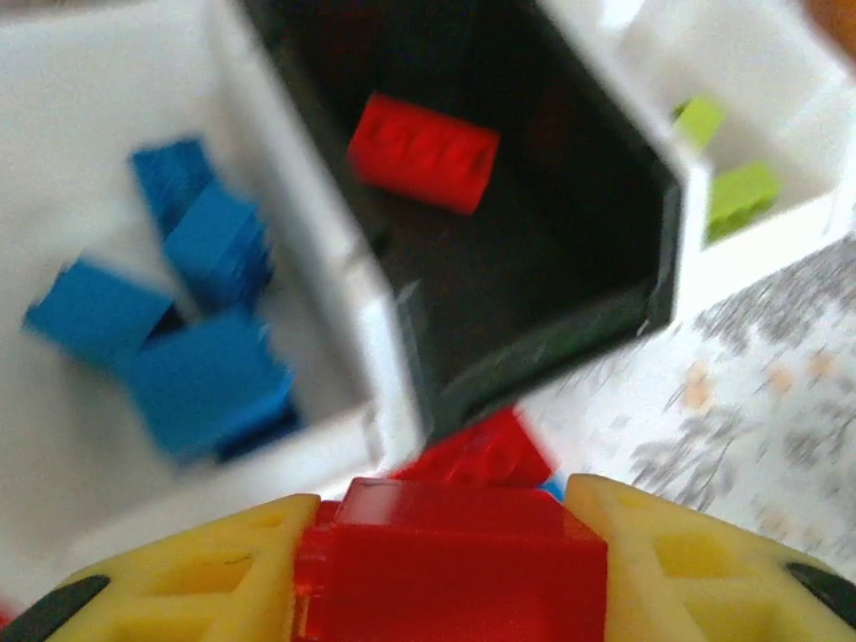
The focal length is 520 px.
> Do you know how wide the red lego at (423, 154) is?
approx. 41 mm
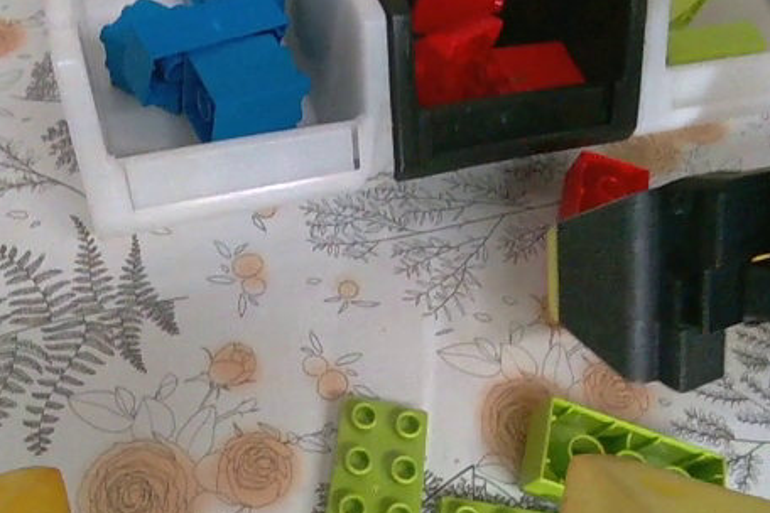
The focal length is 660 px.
> Do you know how wide the small blue plastic brick at (247, 88) is?
approx. 52 mm
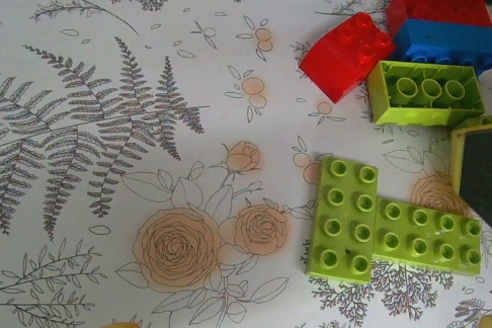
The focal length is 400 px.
> Do you know how wide the lime brick at (416, 235) is?
approx. 32 mm
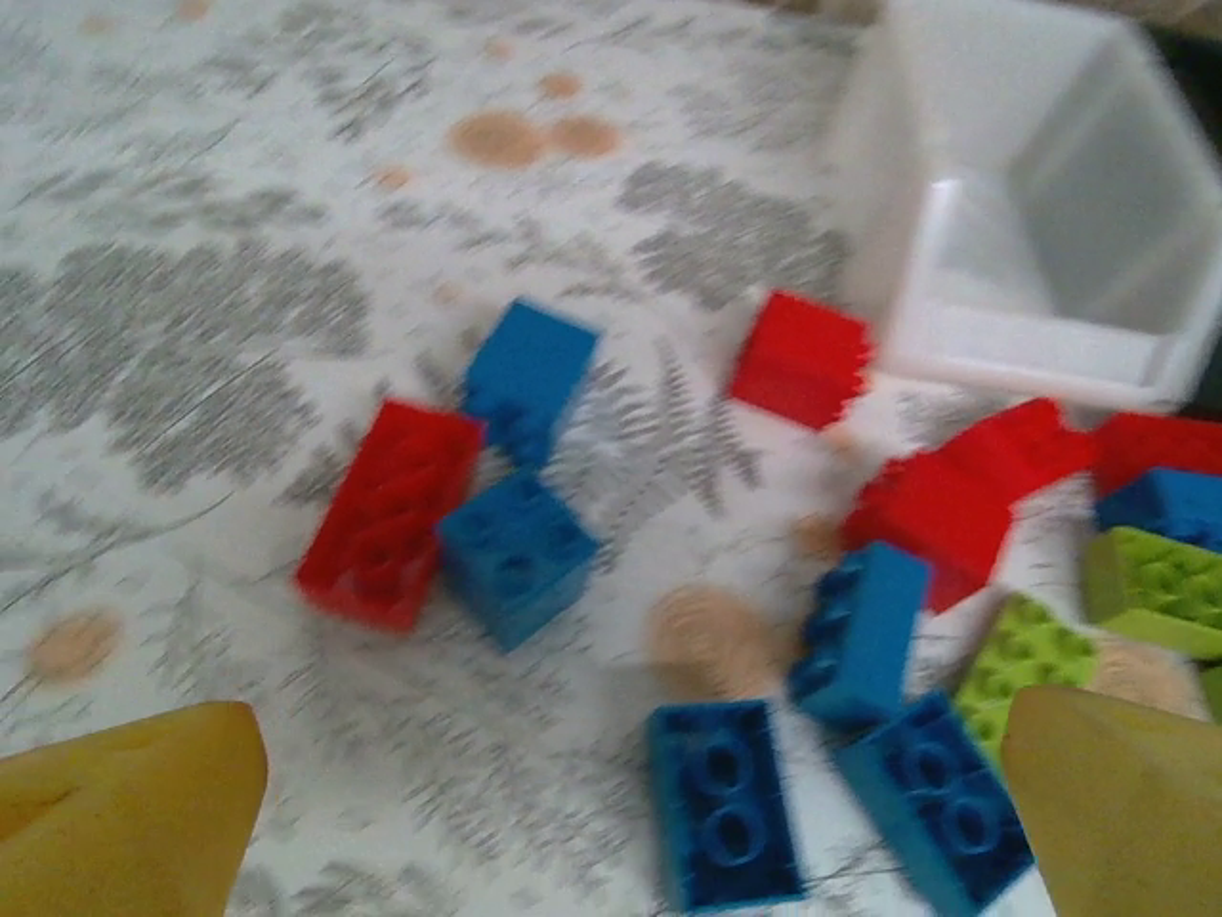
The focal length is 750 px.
> Do you know how wide the blue lego at (846, 682) is?
approx. 30 mm
